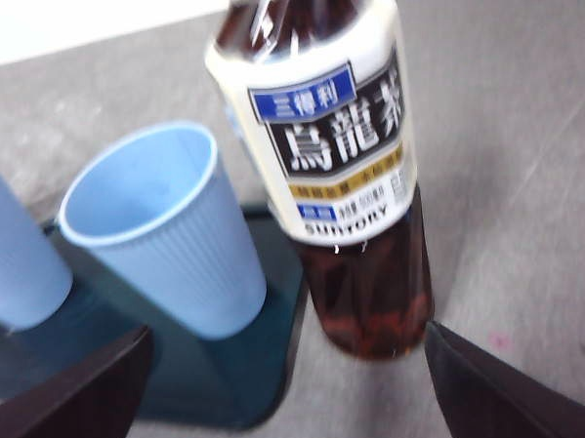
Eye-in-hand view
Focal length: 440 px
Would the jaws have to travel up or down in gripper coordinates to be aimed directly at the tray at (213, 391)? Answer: down
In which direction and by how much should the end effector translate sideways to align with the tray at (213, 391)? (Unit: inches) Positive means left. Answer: +1.7
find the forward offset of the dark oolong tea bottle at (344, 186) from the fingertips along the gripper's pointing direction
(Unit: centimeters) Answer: 5.3
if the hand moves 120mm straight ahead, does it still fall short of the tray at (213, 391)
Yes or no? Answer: No.
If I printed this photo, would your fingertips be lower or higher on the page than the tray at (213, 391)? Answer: Higher.
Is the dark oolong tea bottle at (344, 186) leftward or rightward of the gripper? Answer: right
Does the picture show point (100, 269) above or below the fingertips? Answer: Above.
